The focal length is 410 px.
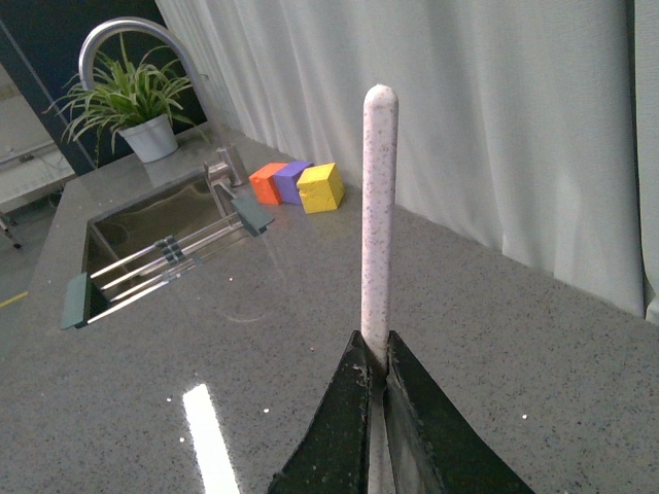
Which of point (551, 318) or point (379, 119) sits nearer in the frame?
point (379, 119)

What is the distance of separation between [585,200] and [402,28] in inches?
10.24

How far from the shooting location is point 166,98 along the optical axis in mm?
1225

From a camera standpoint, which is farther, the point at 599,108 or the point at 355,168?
the point at 355,168

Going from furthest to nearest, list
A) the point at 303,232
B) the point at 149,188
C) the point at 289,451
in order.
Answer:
the point at 149,188 → the point at 303,232 → the point at 289,451

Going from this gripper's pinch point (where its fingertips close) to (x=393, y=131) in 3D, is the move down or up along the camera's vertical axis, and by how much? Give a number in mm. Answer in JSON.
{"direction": "up", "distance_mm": 46}

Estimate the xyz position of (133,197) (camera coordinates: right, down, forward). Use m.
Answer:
(-0.507, -0.142, 1.054)

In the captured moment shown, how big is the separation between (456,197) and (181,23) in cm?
112.3

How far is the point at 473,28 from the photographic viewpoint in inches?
14.72

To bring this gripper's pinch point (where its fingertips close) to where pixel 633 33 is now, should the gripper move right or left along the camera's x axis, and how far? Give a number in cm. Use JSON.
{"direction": "right", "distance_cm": 19.0}

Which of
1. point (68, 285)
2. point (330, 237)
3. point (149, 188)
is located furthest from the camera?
point (149, 188)

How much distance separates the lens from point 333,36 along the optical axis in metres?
0.570

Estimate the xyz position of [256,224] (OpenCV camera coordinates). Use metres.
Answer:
(-0.129, -0.048, 0.724)

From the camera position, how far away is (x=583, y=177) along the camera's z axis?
0.348m

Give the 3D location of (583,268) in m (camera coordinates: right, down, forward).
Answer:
(0.248, 0.016, 0.399)

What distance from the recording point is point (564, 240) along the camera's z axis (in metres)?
0.403

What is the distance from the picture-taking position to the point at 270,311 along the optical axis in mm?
526

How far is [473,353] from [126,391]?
0.391m

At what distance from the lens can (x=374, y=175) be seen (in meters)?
0.081

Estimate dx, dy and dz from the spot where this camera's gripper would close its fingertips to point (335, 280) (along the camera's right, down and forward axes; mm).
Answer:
(-1, 15, 436)

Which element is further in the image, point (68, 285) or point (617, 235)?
point (68, 285)

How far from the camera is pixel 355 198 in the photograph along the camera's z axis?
0.714 metres

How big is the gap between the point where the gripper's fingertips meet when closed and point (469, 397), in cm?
28.8

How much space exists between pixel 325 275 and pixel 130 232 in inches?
27.40

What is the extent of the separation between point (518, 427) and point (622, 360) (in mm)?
106

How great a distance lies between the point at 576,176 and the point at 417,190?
24.2 centimetres

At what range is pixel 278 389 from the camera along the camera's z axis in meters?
0.410
